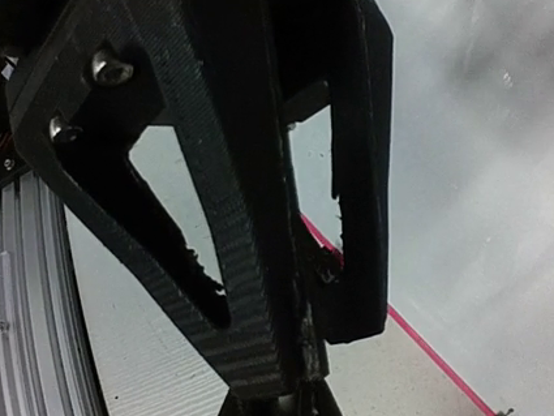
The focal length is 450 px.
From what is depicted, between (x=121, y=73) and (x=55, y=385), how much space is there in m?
0.362

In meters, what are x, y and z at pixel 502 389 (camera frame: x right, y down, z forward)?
(0.140, 0.116, 0.243)

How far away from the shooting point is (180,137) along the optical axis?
66 mm

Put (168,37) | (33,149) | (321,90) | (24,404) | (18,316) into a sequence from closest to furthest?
(168,37), (33,149), (321,90), (24,404), (18,316)

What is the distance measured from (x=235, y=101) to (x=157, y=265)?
1.40 inches

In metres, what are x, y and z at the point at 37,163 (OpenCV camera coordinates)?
(-0.051, -0.009, 0.086)

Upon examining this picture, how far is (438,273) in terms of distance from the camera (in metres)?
0.300

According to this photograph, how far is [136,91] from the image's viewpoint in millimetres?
77

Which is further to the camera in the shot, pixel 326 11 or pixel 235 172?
pixel 326 11

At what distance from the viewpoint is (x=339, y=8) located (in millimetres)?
100

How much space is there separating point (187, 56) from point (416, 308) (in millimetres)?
275

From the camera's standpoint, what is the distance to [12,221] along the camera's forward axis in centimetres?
43.7

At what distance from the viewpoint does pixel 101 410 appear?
32.8 cm

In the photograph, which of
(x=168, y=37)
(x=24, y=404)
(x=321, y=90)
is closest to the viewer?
(x=168, y=37)

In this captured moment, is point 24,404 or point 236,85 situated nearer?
point 236,85

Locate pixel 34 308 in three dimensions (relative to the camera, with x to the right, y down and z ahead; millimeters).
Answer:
(-230, 99, 380)

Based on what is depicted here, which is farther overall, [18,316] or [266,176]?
[18,316]

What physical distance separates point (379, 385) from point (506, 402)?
87mm

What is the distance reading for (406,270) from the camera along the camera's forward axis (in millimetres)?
306

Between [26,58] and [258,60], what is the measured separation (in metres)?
0.057

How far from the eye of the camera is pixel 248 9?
64 millimetres

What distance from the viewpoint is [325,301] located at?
0.109 metres

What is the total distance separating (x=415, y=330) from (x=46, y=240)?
13.95 inches
